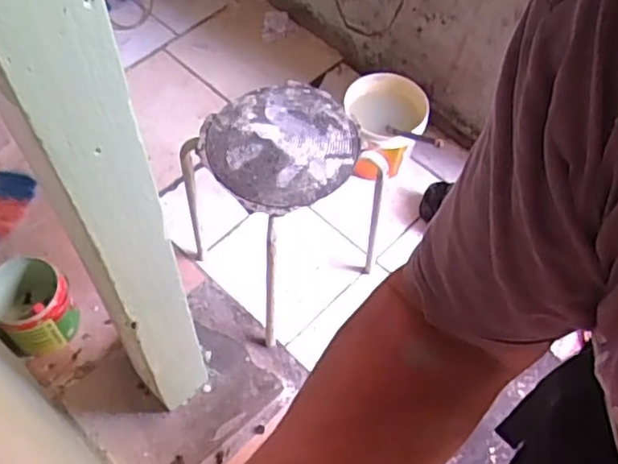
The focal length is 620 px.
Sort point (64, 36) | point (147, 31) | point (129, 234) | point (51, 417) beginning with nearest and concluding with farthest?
point (64, 36) < point (129, 234) < point (51, 417) < point (147, 31)

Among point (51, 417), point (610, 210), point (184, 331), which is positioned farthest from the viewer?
point (51, 417)

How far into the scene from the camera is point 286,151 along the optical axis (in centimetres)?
108.8

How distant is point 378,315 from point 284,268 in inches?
43.61

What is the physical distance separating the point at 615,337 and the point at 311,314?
116.5 centimetres

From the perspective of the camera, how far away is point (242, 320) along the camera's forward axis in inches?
55.85

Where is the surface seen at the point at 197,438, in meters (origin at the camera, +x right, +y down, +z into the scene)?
(-0.221, 0.410, 1.228)

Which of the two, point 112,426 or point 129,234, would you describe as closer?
point 129,234

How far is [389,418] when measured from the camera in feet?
1.132

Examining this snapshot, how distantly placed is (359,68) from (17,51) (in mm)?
1558

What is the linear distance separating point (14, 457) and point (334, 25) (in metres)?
1.431

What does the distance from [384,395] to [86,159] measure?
0.389m

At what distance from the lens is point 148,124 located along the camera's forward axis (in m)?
1.696

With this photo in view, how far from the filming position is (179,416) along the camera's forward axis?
1244mm

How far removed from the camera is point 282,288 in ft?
4.761

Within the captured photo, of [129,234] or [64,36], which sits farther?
[129,234]

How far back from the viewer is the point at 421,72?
172.7cm

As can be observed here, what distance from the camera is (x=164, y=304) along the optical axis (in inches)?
36.04

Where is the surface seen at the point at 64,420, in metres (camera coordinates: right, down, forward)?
(-0.473, 0.366, 1.182)

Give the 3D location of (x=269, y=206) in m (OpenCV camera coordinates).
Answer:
(-0.066, -0.042, 1.029)

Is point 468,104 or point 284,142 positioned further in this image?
point 468,104

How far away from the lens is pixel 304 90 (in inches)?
45.87

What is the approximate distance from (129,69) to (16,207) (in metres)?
0.546
